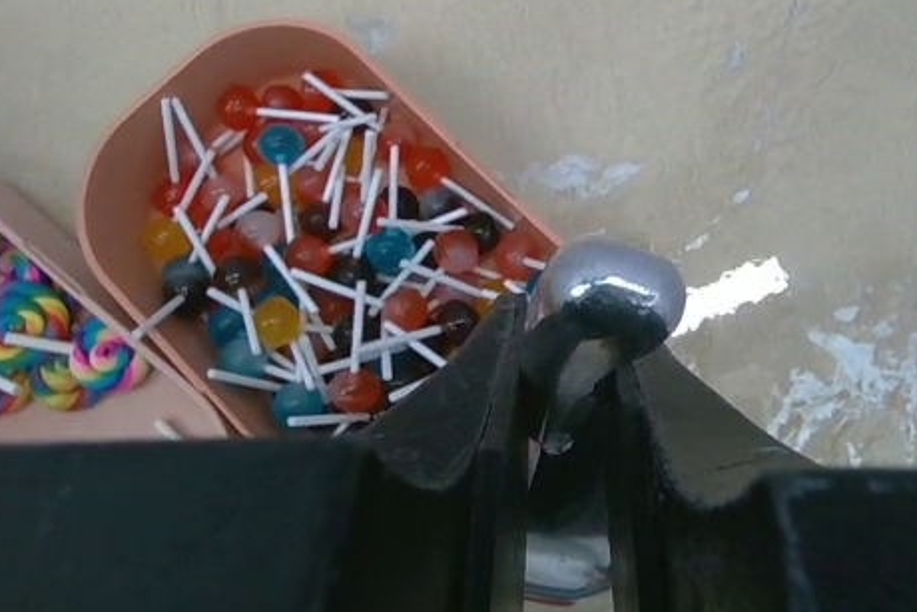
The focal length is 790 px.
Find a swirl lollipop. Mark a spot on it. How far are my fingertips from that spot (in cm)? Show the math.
Where the fingertips would meet: pixel (568, 310), depth ≈ 14.9 cm
Swirl lollipop: pixel (106, 363), depth ≈ 24.7 cm
Forward = object depth - fingertip depth = 24.7 - 14.9 = 9.8 cm
Right of the fingertips ≈ -14.8 cm
Down from the fingertips ≈ 2.9 cm
Total distance = sqrt(forward^2 + right^2 + down^2) = sqrt(9.8^2 + (-14.8)^2 + 2.9^2) = 18.0 cm
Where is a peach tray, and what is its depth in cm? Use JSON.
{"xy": [266, 52], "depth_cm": 25.2}
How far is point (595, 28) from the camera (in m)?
0.289
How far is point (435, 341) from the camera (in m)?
0.239
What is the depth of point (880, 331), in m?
0.261
